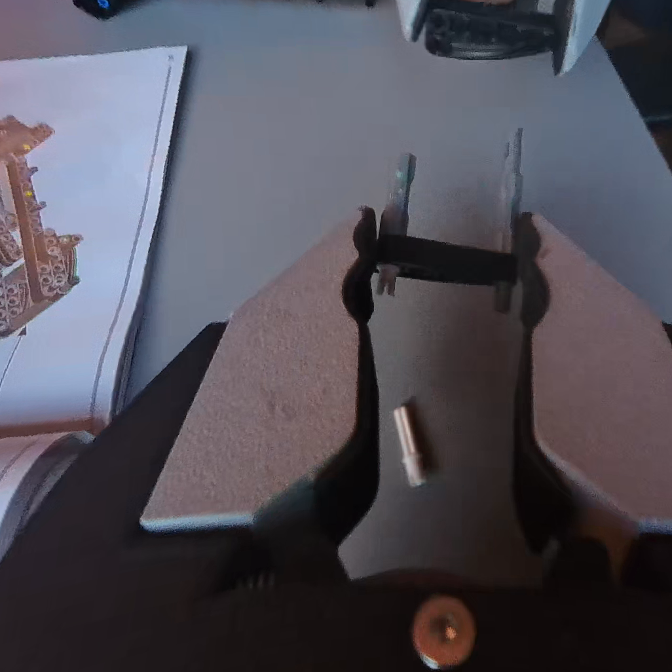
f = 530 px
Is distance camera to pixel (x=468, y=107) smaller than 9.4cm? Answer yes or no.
No.
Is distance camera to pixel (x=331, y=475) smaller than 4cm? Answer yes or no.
No.
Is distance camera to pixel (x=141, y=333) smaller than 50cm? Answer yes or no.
Yes.
